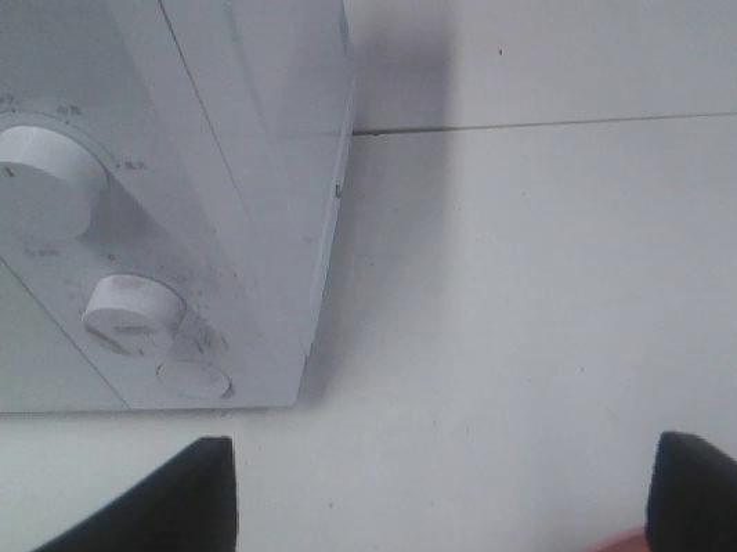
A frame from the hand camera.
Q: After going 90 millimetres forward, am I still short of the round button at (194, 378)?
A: yep
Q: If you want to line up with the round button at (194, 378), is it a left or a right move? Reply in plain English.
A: In the photo, the round button at (194, 378) is found to the left of the gripper.
